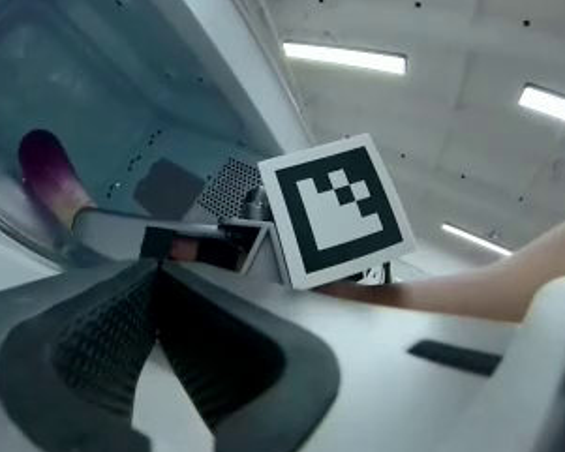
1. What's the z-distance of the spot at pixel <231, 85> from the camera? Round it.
~19 centimetres
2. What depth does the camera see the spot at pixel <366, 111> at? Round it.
~410 centimetres
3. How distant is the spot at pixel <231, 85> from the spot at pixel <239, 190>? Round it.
~12 centimetres
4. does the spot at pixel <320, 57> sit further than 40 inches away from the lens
yes
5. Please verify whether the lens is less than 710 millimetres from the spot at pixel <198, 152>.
yes
